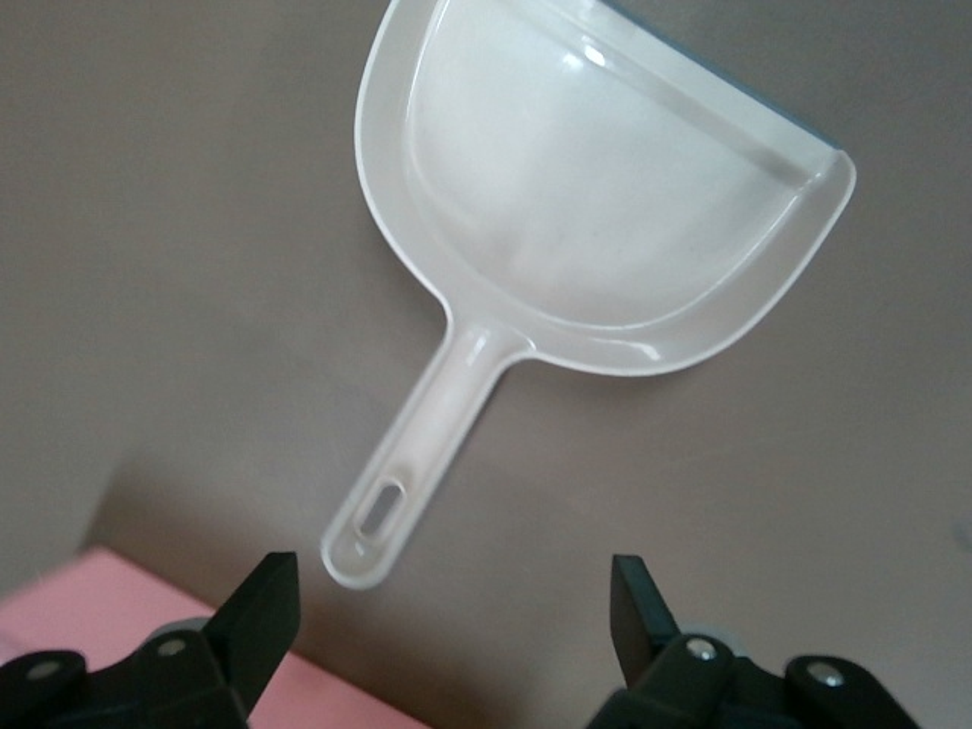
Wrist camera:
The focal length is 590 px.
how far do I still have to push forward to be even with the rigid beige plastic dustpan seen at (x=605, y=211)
157 mm.

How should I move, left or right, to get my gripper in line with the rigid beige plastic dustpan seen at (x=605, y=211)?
Right.

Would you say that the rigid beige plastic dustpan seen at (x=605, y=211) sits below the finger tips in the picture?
No.

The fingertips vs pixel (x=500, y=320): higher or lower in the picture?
Lower.

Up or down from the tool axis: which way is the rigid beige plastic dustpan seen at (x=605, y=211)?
Up.

